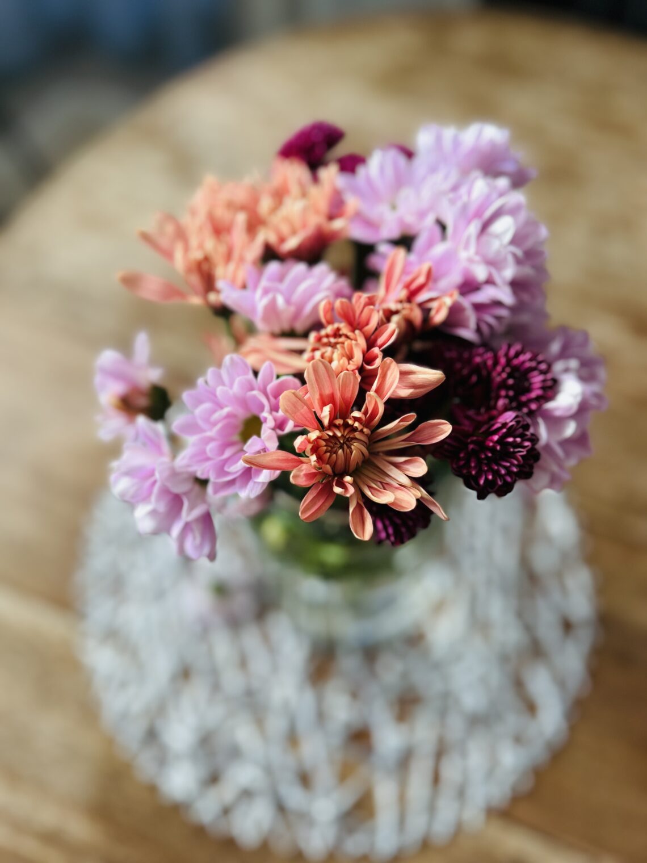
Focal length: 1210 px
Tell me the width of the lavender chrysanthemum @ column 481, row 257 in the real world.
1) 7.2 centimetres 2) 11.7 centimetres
1)
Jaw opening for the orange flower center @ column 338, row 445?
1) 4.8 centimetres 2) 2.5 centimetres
2)
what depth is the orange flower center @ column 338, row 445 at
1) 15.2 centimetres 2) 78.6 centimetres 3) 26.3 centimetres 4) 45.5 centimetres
4)
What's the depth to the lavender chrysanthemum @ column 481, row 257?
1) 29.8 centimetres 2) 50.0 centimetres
2)
